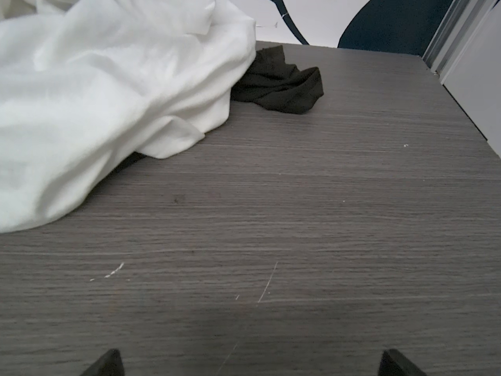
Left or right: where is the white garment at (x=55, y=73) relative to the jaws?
left
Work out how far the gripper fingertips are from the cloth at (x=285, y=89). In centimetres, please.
approx. 22.5 cm
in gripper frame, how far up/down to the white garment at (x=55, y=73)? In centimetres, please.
up: 8.4 cm
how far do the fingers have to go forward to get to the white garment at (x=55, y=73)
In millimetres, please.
approx. 99 mm
